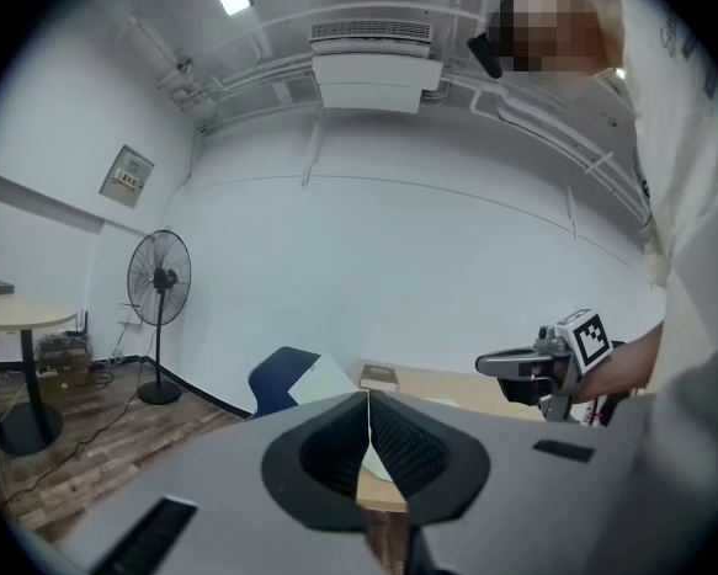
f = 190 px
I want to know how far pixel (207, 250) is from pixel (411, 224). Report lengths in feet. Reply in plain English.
Taking depth into account, pixel (207, 250) and pixel (411, 224) are 6.0 feet apart.
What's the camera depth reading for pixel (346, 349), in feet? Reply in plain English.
The z-distance from the camera to pixel (346, 349) is 4.1 feet.
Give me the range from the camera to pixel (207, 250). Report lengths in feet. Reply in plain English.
Judging by eye, pixel (207, 250) is 4.8 feet from the camera.
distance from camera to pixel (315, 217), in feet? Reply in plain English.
Pixel (315, 217) appears at a camera distance of 4.6 feet.
